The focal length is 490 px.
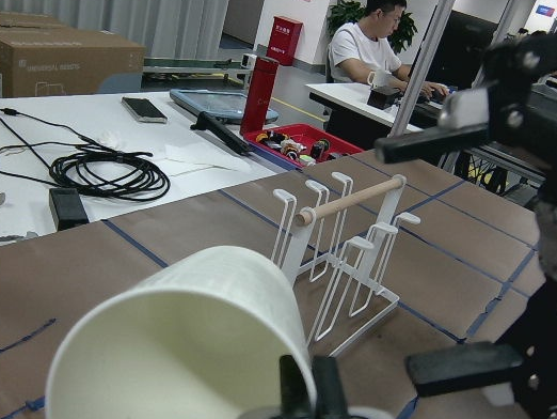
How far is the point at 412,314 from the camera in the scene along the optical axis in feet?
2.324

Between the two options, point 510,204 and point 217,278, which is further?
point 510,204

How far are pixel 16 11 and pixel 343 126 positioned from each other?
2.394 metres

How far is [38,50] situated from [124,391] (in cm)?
281.2

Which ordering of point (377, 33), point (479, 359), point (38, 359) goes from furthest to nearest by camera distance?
point (377, 33) > point (38, 359) > point (479, 359)

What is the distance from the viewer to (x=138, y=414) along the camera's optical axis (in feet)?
0.573

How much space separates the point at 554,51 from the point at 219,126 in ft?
3.874

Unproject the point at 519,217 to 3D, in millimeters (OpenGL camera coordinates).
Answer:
(573, -19, -1175)

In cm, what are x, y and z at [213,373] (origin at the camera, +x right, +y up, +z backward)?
(-2.6, -6.7, -20.3)

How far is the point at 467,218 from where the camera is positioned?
1084 millimetres

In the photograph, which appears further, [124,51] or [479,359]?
[124,51]

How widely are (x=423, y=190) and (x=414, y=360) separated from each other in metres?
0.996

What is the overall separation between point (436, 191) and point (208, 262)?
1091 millimetres

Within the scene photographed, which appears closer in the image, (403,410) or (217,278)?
(217,278)

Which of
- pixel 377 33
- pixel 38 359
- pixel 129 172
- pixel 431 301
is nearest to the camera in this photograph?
pixel 38 359

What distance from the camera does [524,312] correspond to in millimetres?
211

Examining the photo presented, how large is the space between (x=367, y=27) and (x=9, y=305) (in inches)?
93.82

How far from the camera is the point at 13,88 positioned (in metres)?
2.529

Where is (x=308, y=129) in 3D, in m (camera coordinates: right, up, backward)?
(0.092, 0.241, -1.497)

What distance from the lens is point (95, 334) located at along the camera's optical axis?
163 mm

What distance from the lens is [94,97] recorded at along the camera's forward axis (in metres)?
1.368

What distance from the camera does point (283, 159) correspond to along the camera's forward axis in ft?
4.116

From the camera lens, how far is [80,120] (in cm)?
120.2
